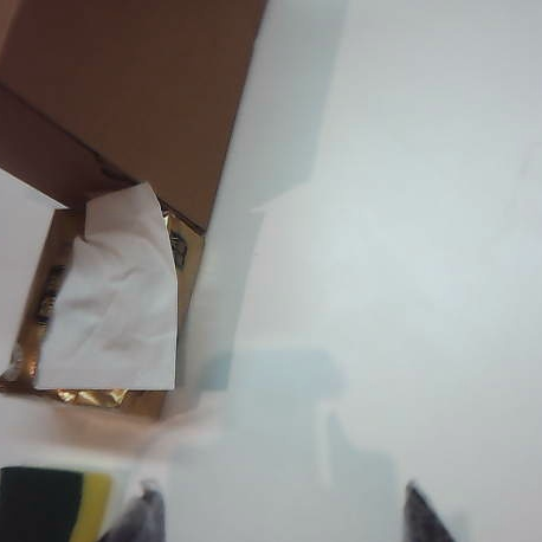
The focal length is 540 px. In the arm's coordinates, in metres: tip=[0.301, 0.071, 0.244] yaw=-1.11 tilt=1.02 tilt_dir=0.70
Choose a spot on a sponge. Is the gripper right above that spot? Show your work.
Sponge: at (47, 516)
Spot straight below the gripper: (470, 519)
Offset right in the image ≈ -0.256 m
Offset up in the image ≈ -0.003 m
Image right, in the arm's axes = (cos(yaw), sin(yaw)) = (cos(-1.11), sin(-1.11)) = (0.445, -0.896)
Image up, in the arm's axes = (-sin(yaw), cos(yaw)) = (0.896, 0.445)
Move = offset right × image right + offset up × image up = -0.256 × (0.445, -0.896) + (-0.003) × (0.896, 0.445) = (-0.117, 0.228) m
Goal = tip + move = (0.301, 0.071) + (-0.117, 0.228) = (0.184, 0.299) m
Distance to move = √((-0.117)² + 0.228²) = 0.256 m
Lined up (within 0.02 m)? 0.256 ≥ 0.02, so no
